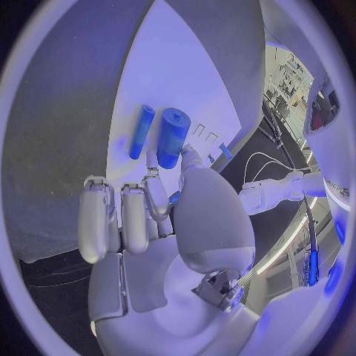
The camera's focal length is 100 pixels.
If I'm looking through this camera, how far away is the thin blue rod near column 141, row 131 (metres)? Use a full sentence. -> From the lens, the thin blue rod near column 141, row 131 is about 0.091 metres away.
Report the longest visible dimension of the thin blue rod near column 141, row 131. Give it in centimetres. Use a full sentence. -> The maximum extent of the thin blue rod near column 141, row 131 is roughly 4.9 centimetres.
